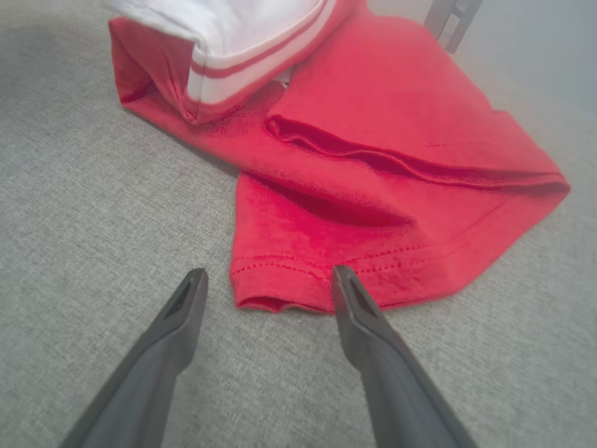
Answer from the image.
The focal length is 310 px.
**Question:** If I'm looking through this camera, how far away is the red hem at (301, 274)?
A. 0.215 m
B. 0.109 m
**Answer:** B. 0.109 m

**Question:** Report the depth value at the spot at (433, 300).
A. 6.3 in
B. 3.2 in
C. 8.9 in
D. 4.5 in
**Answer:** D. 4.5 in

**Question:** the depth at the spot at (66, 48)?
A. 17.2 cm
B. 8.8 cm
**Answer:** A. 17.2 cm

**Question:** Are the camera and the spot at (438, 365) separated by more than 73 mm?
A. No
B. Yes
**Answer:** B. Yes

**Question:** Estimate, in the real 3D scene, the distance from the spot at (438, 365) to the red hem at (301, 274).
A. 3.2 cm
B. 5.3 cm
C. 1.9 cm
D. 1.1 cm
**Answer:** B. 5.3 cm

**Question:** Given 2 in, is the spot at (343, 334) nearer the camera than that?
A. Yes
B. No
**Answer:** B. No

